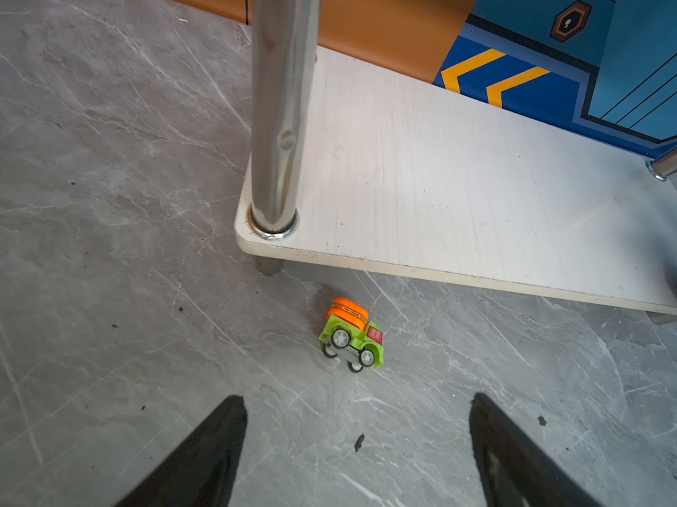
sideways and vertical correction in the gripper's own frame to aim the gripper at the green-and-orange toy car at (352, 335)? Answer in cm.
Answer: Left by 0.2 centimeters and down by 5.5 centimeters.
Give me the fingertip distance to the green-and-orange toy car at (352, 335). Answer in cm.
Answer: 10.8 centimeters.
